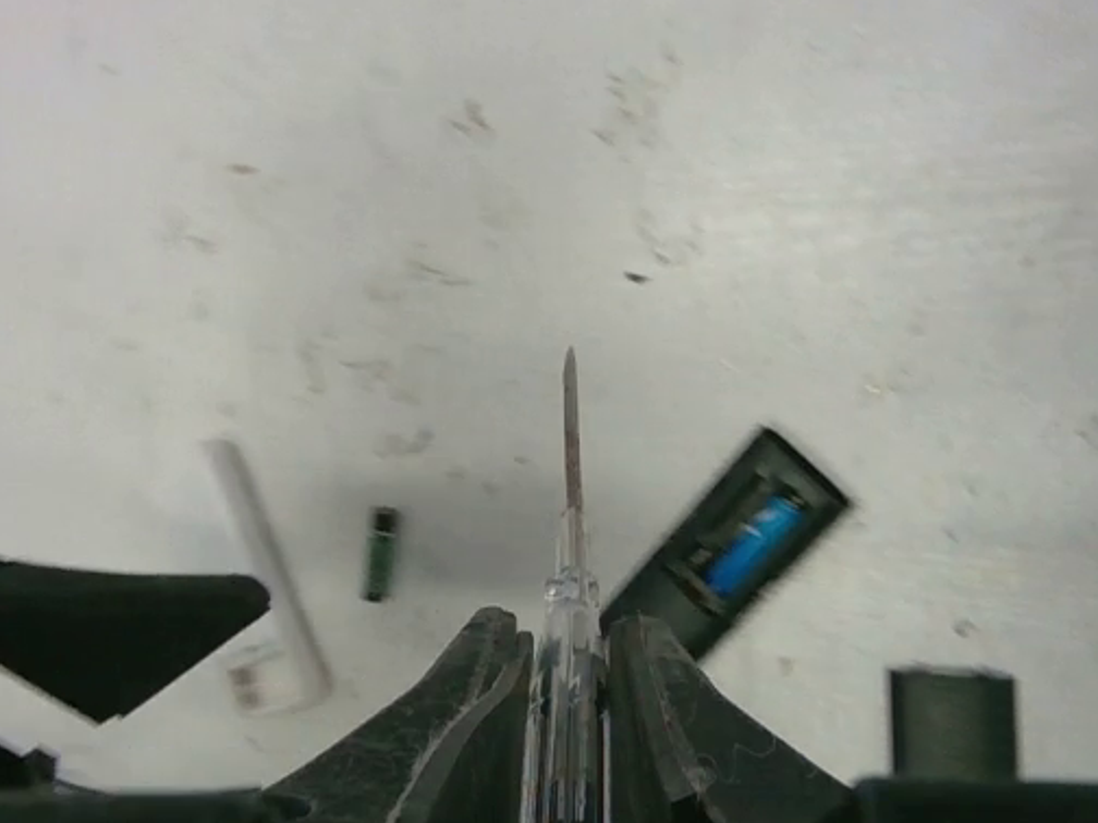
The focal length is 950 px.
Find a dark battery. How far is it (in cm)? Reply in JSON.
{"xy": [380, 554], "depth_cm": 41.3}
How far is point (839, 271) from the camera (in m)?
0.299
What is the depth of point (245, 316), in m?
0.432
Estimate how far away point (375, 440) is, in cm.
40.9
